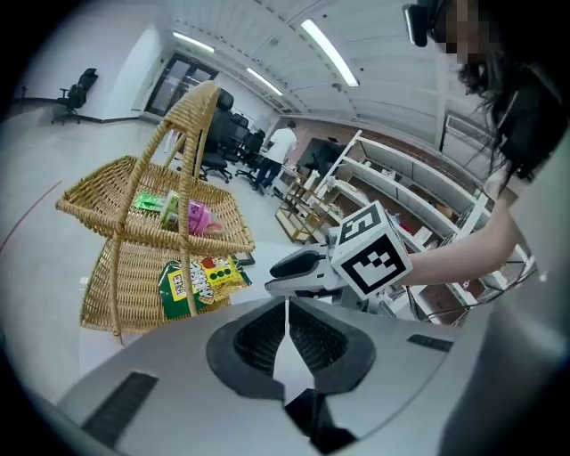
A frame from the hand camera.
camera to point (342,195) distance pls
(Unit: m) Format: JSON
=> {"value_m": 2.480}
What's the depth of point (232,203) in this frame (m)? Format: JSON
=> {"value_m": 0.215}
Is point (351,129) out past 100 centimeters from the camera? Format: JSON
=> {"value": true}
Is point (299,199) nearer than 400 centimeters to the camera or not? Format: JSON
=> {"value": true}
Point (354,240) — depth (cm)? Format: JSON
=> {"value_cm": 12.1}
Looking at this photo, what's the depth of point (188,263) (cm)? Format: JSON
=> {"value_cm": 10.1}
